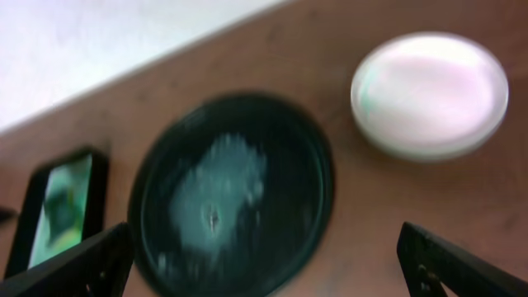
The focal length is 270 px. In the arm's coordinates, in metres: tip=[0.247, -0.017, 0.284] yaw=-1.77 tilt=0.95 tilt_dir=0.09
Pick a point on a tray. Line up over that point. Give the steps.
Tray: at (309, 157)
Where the gripper would land: (346, 271)
Offset right in the image ≈ -0.033 m
Offset up in the image ≈ 0.159 m
Image right, in the arm's axes = (cos(yaw), sin(yaw)) = (cos(-1.77), sin(-1.77)) = (-0.198, -0.980)
Image up, in the arm's axes = (-sin(yaw), cos(yaw)) = (0.980, -0.198)
Move = offset right * image right + offset up * image up = -0.033 * (-0.198, -0.980) + 0.159 * (0.980, -0.198) = (0.162, 0.001) m
Goal = tip + move = (0.247, -0.017) + (0.162, 0.001) = (0.409, -0.016) m
Distance to move = sqrt(0.162^2 + 0.001^2) = 0.162 m
Lined up before moving (within 0.02 m)? 0.162 >= 0.02, so no
